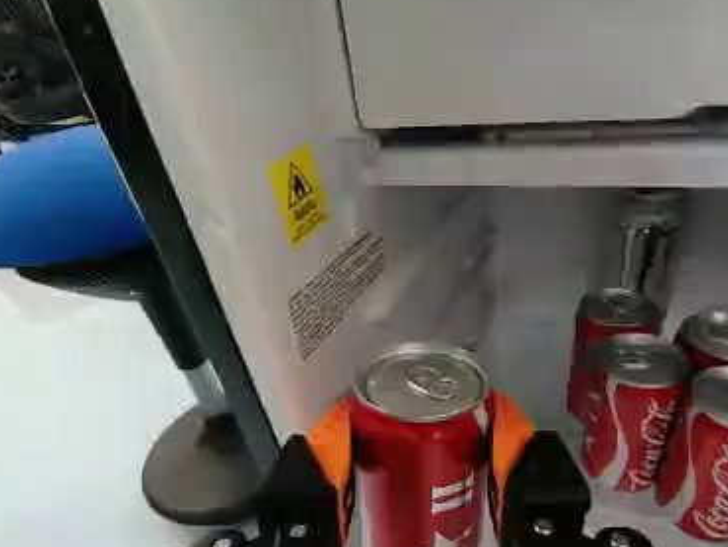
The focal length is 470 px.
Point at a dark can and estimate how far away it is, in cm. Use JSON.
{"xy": [642, 368], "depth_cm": 29.0}
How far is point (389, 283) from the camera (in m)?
0.274
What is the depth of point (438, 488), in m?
0.156
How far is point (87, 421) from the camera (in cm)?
102.2
